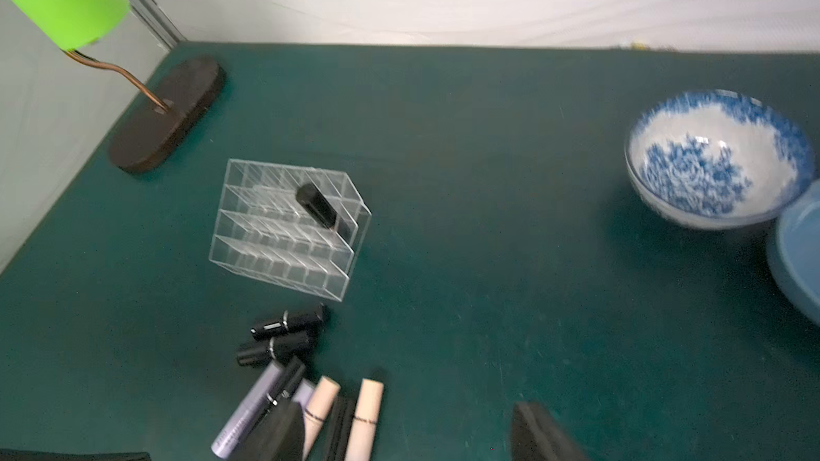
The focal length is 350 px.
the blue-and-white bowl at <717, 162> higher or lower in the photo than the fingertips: higher
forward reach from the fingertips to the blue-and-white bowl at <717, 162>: 0.23 metres
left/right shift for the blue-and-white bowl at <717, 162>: right: 0.27 metres
